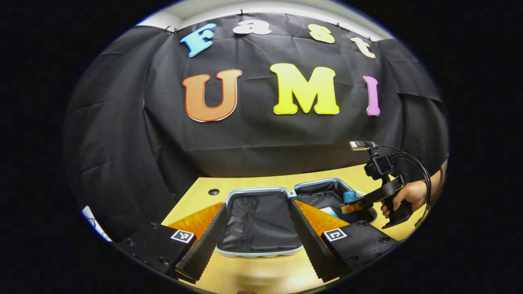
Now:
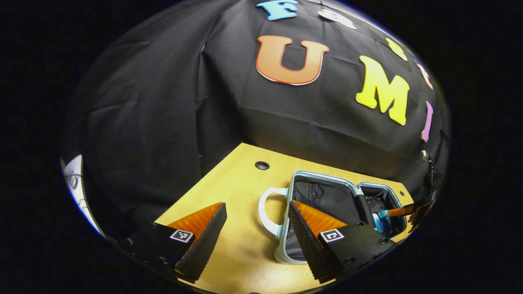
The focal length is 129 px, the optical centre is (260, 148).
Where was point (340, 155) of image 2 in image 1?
[282, 164]
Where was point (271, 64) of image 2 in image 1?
[197, 107]
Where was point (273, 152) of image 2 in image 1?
[223, 178]
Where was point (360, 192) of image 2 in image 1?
[293, 195]
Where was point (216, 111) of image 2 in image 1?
[170, 156]
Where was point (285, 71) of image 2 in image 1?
[209, 109]
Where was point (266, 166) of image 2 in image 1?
[217, 191]
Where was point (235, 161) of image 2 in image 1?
[193, 193]
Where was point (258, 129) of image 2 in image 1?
[205, 164]
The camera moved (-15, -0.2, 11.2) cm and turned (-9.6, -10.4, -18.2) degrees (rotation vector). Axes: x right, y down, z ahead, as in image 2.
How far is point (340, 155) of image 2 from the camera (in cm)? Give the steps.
In image 1: (282, 164)
Lens distortion: too large to triangulate
Estimated depth ≈ 48.6 cm
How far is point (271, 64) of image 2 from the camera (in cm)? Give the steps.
In image 1: (197, 107)
Lens distortion: too large to triangulate
Estimated depth ≈ 40.1 cm
